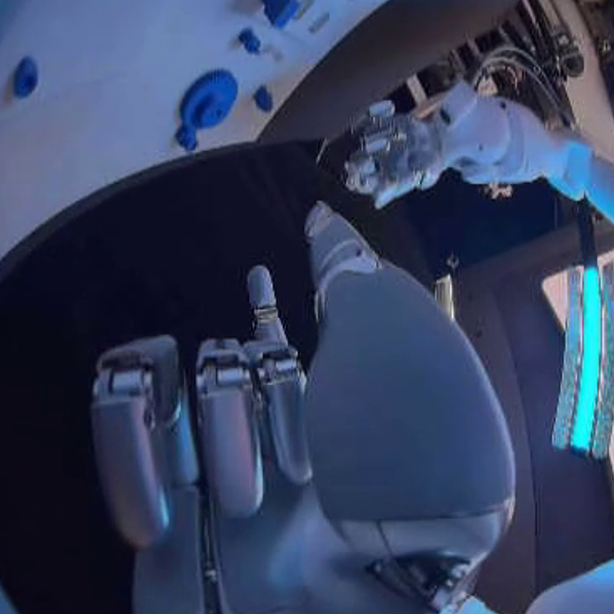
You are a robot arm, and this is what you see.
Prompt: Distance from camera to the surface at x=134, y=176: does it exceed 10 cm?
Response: yes

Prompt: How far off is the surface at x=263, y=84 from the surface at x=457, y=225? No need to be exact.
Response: ~268 cm

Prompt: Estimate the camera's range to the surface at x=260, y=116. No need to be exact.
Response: ~29 cm

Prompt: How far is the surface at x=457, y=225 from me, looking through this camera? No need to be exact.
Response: ~217 cm

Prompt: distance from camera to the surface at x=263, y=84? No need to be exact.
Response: ~22 cm

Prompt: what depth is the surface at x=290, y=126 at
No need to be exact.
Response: ~39 cm

